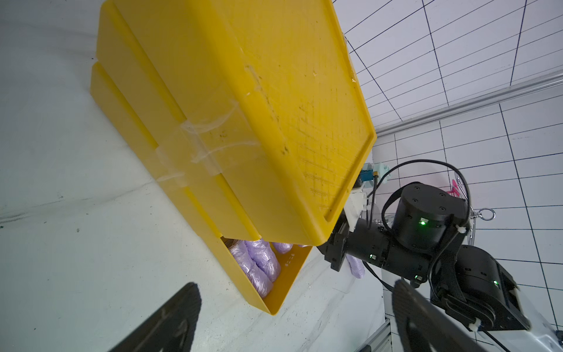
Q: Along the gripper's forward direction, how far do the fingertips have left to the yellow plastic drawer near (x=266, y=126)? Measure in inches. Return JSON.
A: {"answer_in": 2}
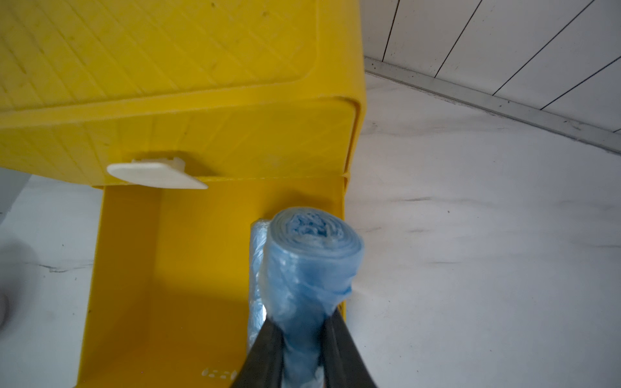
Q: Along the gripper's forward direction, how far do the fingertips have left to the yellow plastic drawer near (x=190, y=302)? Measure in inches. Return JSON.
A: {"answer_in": 3}
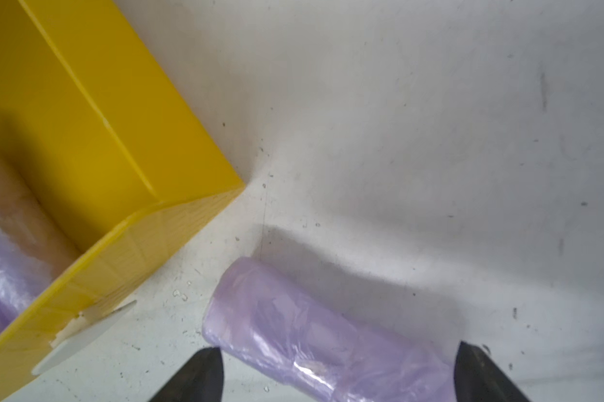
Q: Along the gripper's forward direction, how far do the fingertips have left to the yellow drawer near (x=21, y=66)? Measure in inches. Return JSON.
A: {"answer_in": 5}
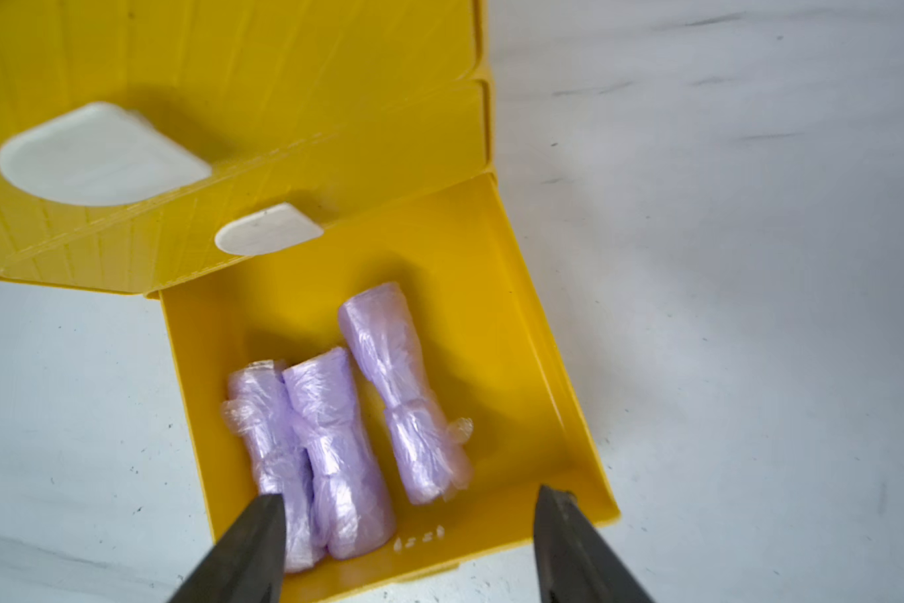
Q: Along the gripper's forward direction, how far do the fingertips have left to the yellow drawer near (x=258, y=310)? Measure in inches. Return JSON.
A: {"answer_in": 7}
